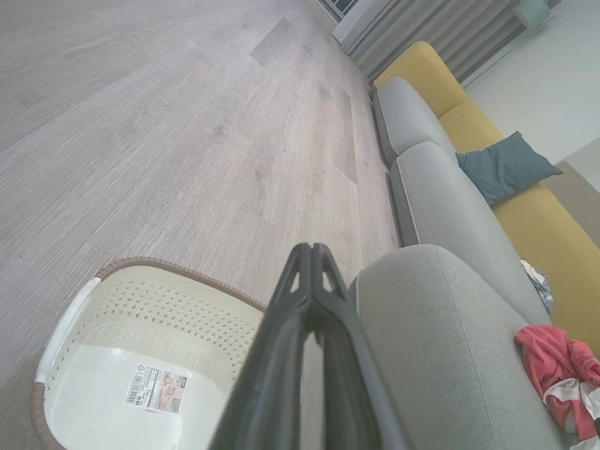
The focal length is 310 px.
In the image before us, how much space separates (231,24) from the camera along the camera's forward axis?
144.8cm

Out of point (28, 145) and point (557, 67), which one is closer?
point (28, 145)

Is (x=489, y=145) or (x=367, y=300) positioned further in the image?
(x=489, y=145)

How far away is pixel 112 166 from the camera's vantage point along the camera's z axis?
627 mm

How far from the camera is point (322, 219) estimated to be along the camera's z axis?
1.08m

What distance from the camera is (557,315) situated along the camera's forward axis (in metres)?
1.23

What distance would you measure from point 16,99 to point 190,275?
1.599 feet

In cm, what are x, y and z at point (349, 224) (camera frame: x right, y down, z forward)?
(19.0, -0.2, 119.1)

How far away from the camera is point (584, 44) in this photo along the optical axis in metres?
2.23

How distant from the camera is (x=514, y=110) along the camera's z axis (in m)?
2.49

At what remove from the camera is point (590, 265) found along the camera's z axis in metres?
1.25

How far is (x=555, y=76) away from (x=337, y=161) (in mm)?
2322

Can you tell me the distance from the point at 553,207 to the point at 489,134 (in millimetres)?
837

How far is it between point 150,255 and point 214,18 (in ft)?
4.12

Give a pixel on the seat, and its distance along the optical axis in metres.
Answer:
(434, 325), 0.550 metres

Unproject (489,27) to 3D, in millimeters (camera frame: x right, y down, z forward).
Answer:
(1984, -2081, 2968)

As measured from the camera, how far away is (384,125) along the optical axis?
2.16 meters

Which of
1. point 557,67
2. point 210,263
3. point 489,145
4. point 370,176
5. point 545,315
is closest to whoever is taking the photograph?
point 210,263
